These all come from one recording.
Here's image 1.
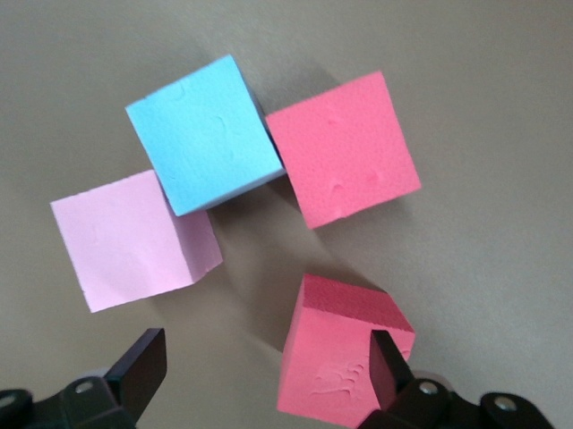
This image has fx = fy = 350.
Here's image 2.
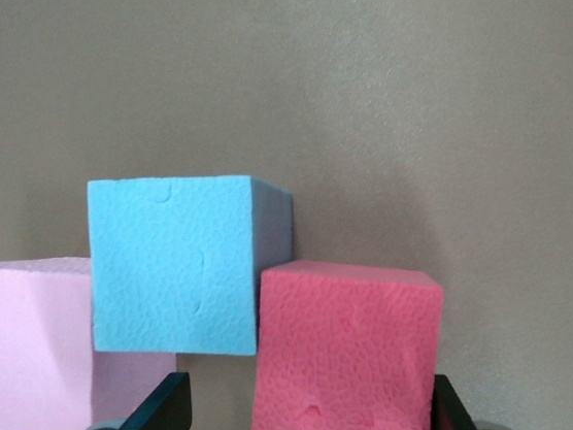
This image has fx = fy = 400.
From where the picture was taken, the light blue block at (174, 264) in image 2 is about thirteen centimetres away.
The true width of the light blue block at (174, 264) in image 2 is six centimetres.
